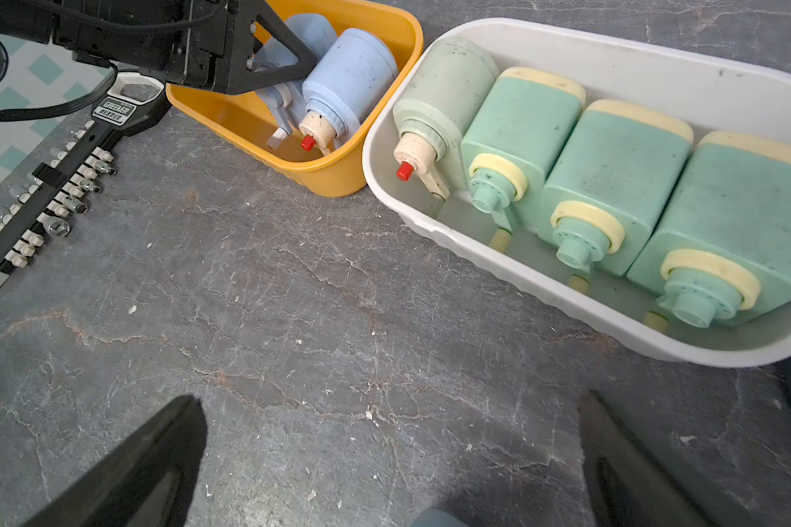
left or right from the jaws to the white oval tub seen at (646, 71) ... right
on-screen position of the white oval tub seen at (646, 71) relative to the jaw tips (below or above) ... above
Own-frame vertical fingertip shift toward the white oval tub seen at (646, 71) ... up
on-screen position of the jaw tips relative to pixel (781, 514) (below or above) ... above
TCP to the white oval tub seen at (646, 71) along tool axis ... 19.9 centimeters
